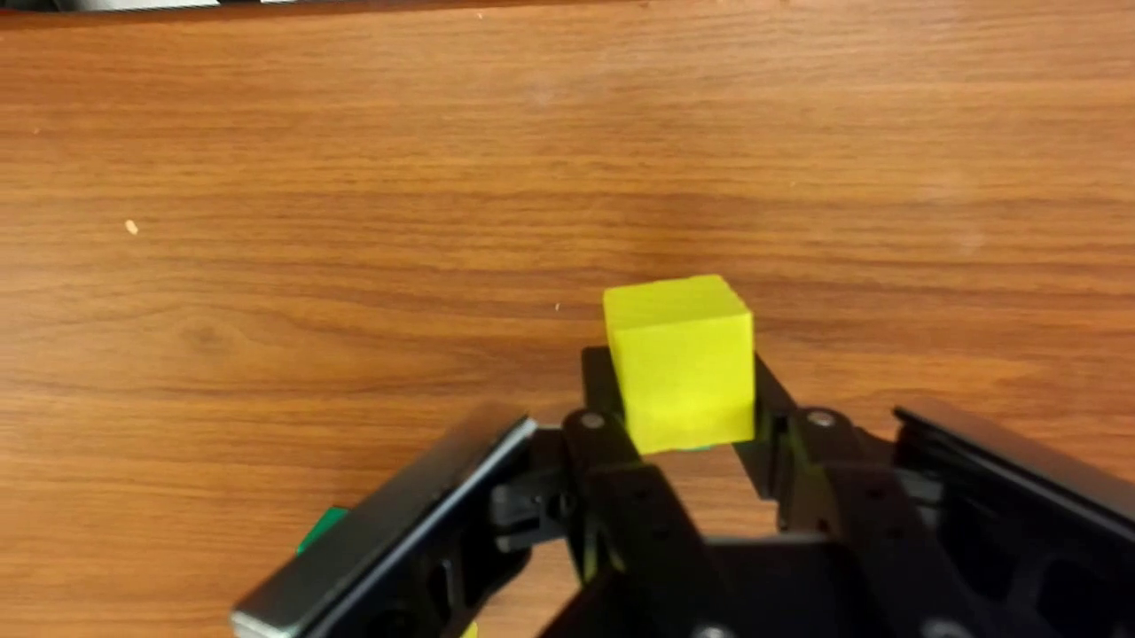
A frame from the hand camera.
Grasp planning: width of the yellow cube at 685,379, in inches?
Looks like 1.2 inches.

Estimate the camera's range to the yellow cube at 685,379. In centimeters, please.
It's 14.3 centimeters away.

